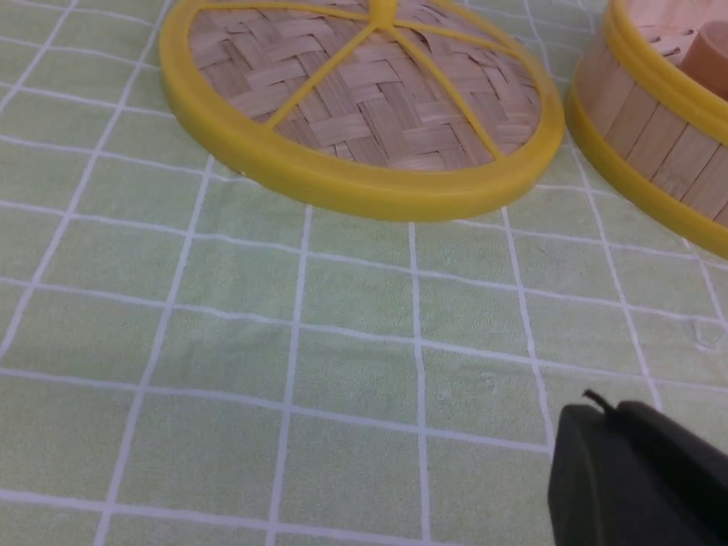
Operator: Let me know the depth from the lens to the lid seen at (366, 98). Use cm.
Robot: 32.7
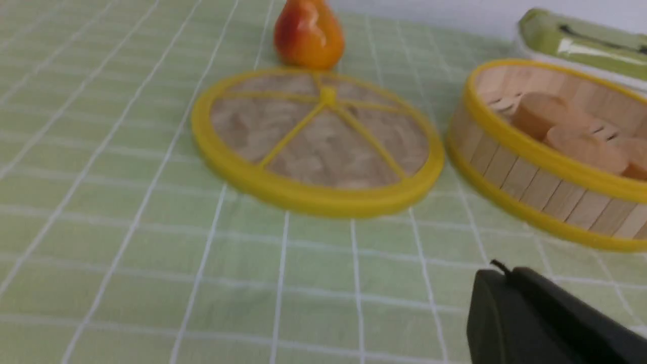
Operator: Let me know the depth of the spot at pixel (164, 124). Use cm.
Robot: 38.2
